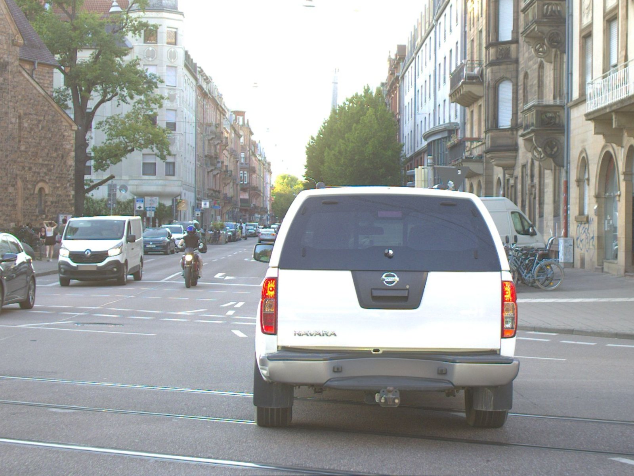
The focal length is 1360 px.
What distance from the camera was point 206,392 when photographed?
41.3ft

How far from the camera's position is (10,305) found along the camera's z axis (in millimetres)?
23062

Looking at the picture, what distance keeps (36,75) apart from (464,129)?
24934 mm

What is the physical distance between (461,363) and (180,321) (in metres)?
15.0

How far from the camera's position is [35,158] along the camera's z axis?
71.8 m

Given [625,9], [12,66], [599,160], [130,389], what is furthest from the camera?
[12,66]

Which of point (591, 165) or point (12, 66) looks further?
point (12, 66)

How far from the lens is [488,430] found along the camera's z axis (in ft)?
31.2

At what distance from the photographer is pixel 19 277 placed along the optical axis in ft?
77.2

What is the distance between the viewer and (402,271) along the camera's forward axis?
879 cm

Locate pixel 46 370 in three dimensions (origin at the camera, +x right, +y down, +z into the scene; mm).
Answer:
(-2870, 1395, 14450)

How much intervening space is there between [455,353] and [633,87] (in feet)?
85.3

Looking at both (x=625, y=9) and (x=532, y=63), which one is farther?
(x=532, y=63)

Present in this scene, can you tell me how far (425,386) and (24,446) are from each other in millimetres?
2831

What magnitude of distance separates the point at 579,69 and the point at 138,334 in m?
28.3

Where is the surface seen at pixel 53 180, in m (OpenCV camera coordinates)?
(-14.18, -3.07, 73.28)

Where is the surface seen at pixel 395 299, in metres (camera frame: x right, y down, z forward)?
(0.51, 0.39, 8.76)

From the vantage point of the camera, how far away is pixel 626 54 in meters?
39.3

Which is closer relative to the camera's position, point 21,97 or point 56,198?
point 21,97

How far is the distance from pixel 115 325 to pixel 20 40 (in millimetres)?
49495

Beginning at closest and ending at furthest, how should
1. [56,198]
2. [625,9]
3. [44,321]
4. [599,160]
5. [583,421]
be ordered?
[583,421] < [44,321] < [625,9] < [599,160] < [56,198]

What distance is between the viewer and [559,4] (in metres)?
45.5

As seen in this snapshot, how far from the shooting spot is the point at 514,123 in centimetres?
5685
